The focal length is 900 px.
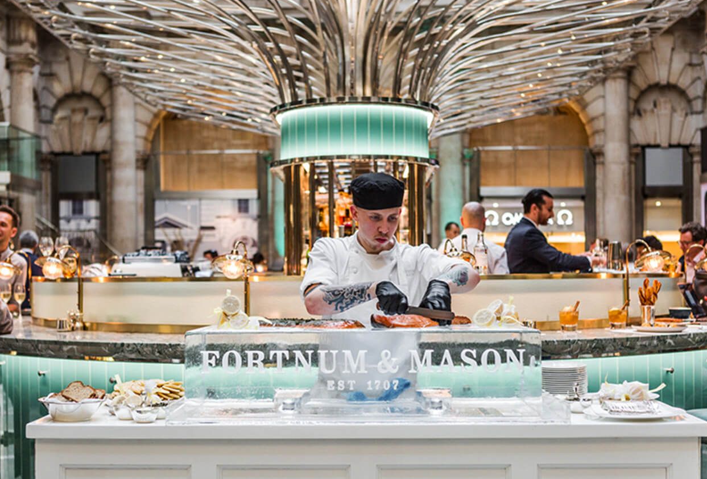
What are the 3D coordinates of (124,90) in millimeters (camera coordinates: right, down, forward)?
(-4791, -3122, 18868)

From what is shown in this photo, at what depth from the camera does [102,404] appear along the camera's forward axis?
10.2 feet

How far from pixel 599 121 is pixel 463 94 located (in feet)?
29.2

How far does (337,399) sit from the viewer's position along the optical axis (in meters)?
2.84

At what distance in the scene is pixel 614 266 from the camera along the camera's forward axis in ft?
21.4

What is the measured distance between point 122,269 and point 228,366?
520 cm

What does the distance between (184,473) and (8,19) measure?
55.7 ft

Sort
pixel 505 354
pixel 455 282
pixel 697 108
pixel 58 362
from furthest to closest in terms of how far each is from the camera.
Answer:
pixel 697 108 → pixel 58 362 → pixel 455 282 → pixel 505 354

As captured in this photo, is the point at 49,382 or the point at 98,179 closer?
the point at 49,382

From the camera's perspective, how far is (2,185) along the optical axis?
1608cm

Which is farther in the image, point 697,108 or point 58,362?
point 697,108

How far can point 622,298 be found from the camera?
19.8ft

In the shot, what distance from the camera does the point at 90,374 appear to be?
535cm

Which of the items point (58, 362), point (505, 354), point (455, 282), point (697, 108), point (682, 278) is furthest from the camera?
point (697, 108)

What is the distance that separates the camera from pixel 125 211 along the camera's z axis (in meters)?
19.1

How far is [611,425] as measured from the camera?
283cm

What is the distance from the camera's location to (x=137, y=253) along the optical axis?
975 cm

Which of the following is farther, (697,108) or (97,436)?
(697,108)

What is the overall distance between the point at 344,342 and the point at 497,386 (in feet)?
1.64

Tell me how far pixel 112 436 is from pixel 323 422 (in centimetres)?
67

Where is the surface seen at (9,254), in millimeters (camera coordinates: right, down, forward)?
(-2716, 117, 7086)

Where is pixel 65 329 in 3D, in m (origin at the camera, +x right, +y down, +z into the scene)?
(-1.83, 0.57, 5.72)

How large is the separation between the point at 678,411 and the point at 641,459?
29 centimetres
